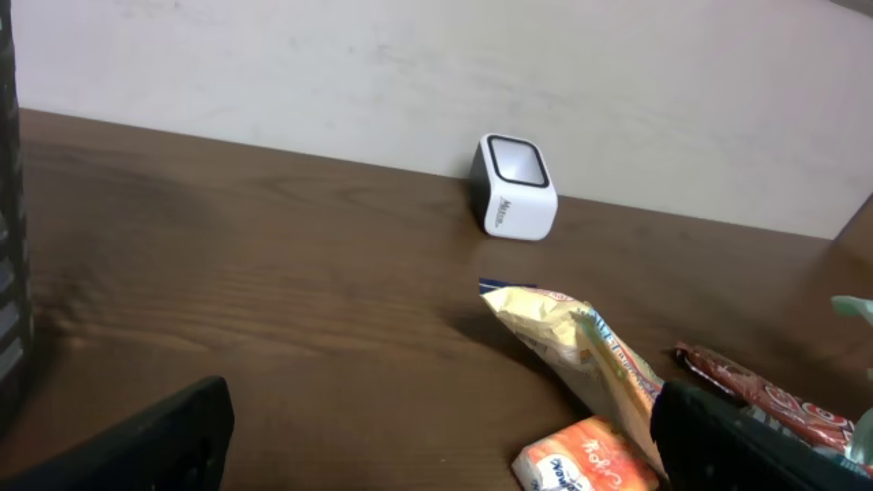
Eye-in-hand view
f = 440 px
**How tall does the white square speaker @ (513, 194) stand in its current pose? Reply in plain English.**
I'd say 8.5 cm.

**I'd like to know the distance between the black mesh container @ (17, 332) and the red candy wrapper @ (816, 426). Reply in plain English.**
roughly 53.9 cm

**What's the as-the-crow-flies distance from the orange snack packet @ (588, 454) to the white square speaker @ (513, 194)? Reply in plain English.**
Somewhere around 29.8 cm.

